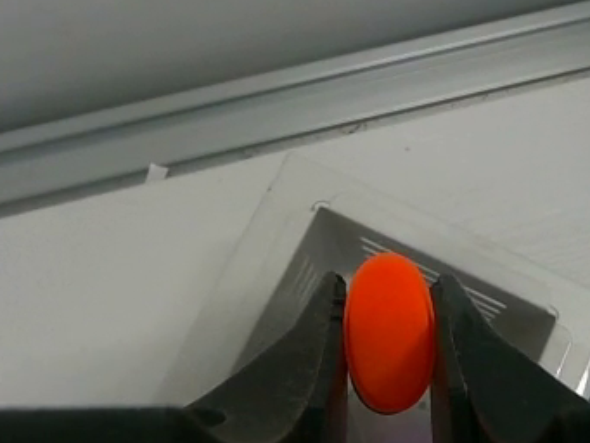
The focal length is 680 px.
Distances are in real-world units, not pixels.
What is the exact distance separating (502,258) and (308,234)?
5.6 cm

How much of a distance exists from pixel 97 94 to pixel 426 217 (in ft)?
0.849

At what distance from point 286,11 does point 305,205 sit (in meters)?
0.186

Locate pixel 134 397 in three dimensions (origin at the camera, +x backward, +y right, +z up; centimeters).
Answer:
(-32.4, -7.1, -7.9)

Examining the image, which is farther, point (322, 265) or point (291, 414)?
point (322, 265)

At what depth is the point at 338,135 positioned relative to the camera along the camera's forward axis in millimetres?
356

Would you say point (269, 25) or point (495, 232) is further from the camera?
point (269, 25)

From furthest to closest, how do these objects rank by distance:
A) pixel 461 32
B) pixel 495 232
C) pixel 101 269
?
pixel 461 32
pixel 101 269
pixel 495 232

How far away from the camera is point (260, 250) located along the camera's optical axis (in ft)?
0.653

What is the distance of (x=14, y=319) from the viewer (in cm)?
34.3

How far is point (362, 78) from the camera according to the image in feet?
1.217

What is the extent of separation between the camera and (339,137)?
0.344 meters

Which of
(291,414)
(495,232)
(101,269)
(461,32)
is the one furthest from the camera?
(461,32)

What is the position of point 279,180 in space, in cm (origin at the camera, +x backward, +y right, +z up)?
(-20.4, -0.4, 1.2)

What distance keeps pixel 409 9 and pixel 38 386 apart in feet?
0.865

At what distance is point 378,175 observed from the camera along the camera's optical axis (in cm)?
33.4

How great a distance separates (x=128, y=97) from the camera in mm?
403

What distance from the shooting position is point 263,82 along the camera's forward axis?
0.377 metres

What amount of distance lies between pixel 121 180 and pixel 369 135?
13.1 cm

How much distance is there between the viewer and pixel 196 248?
1.111 ft

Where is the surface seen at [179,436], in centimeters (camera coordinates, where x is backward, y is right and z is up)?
(-3.5, -0.6, -1.1)

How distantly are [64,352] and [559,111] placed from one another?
26.4 centimetres

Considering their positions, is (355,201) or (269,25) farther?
(269,25)
